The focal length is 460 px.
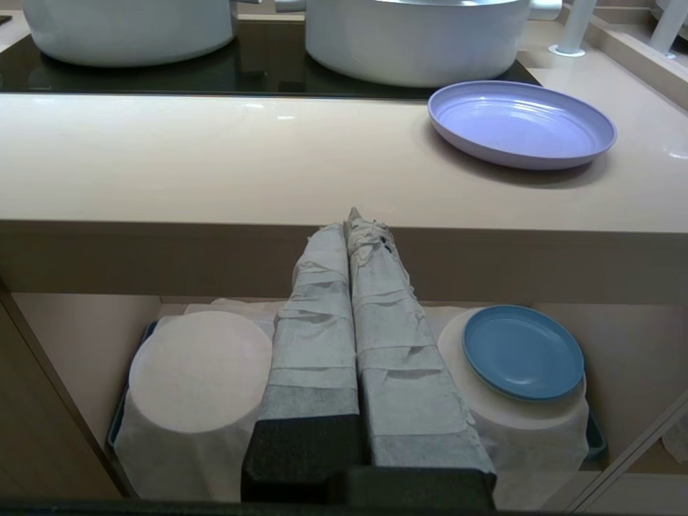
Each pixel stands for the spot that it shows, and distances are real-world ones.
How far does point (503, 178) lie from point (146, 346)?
62.3 centimetres

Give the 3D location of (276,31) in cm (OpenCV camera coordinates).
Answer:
(-11.3, -37.4, 75.1)

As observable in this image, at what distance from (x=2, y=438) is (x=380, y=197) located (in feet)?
2.045

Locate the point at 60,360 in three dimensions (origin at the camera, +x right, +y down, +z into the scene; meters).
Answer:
(-0.353, 0.128, 0.543)

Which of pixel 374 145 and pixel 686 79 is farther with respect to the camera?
pixel 686 79

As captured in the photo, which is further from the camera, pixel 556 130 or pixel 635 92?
pixel 635 92

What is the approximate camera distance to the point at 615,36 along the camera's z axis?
749mm

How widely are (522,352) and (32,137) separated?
2.548 ft

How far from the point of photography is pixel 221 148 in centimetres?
47.2

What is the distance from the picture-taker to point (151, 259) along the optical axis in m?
0.403

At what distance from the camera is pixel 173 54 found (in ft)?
2.058

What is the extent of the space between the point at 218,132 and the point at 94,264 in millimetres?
194

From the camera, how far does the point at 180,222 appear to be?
376 mm

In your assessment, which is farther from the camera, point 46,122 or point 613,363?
point 613,363

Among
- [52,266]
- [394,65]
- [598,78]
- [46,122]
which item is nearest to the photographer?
[52,266]

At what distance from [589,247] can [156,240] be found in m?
0.376

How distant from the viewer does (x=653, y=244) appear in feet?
1.372

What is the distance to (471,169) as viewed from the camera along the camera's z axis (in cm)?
47.2

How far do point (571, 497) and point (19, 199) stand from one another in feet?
3.112

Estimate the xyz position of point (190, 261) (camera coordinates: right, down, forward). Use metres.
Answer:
(-0.140, 0.004, 0.406)

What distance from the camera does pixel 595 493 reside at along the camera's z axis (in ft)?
2.724

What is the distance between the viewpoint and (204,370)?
0.743 metres

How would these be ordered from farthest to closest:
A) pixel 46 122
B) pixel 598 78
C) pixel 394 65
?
pixel 598 78 → pixel 394 65 → pixel 46 122
